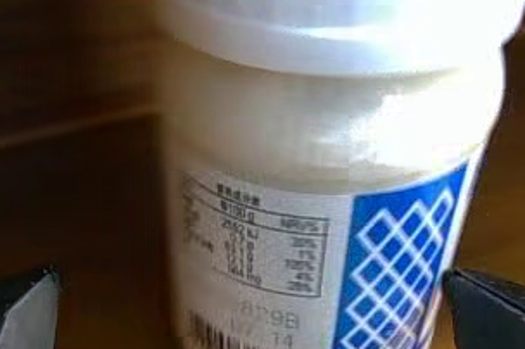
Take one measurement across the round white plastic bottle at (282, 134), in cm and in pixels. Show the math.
Actual size ≈ 5.3 cm
Edge pixels: (163, 134), (489, 134)
Size in pixels = 489 − 163 = 326 px
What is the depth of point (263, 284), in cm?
11.5
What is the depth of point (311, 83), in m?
0.092
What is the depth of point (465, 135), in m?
0.103
